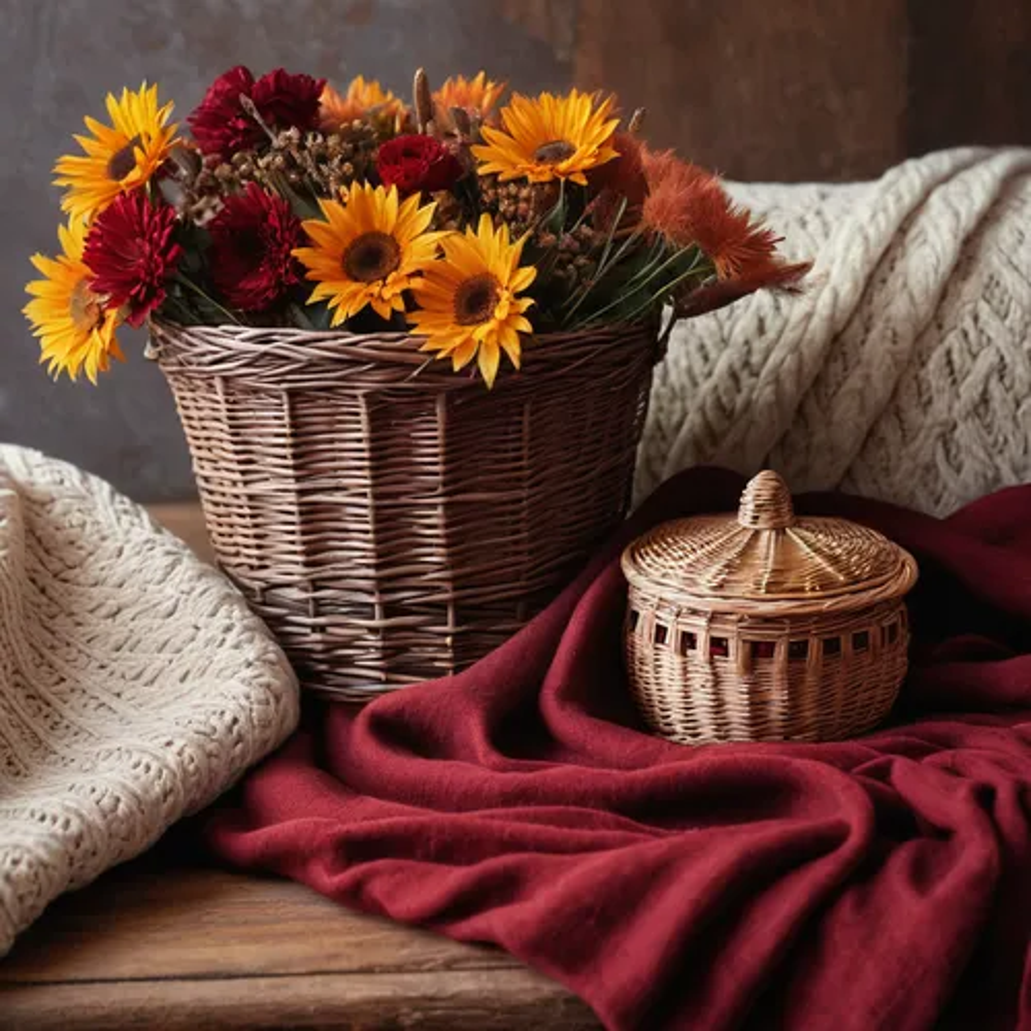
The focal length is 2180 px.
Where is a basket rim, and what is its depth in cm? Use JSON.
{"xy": [378, 357], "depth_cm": 119.3}
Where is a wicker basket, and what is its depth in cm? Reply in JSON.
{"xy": [403, 487], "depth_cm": 124.0}
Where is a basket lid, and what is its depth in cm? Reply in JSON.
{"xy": [768, 555], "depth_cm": 118.5}
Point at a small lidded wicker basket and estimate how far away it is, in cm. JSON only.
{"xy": [766, 623], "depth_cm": 116.7}
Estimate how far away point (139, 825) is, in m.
1.130
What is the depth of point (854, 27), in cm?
163.3
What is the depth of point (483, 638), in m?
1.297
